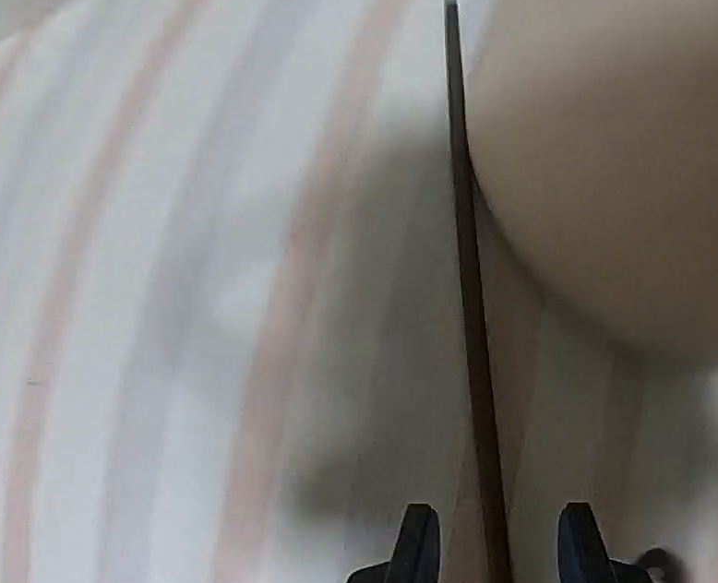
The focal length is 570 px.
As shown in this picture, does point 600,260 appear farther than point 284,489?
No

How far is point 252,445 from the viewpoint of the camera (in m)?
0.15

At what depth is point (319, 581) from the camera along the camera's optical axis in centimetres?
14.3

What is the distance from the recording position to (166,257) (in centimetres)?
17.4

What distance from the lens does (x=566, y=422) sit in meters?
0.15

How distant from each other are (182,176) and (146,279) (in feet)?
0.12

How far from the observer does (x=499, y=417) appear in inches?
6.01

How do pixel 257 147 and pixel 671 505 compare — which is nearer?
pixel 671 505

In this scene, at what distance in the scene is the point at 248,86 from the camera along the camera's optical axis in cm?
19.1

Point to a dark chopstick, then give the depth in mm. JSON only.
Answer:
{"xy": [476, 337], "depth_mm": 160}

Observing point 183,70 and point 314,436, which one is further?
point 183,70

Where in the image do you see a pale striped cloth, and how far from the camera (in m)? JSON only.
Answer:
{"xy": [56, 318], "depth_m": 0.171}

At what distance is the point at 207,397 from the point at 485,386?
8.1 cm

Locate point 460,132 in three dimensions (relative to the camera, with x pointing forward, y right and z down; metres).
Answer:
(0.179, 0.031, -0.053)

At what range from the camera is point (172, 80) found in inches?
7.67

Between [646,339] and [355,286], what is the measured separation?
0.283 feet

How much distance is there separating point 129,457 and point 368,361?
79 millimetres

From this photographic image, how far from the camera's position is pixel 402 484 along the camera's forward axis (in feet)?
0.49

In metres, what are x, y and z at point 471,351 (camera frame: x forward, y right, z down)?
(0.159, 0.032, 0.017)
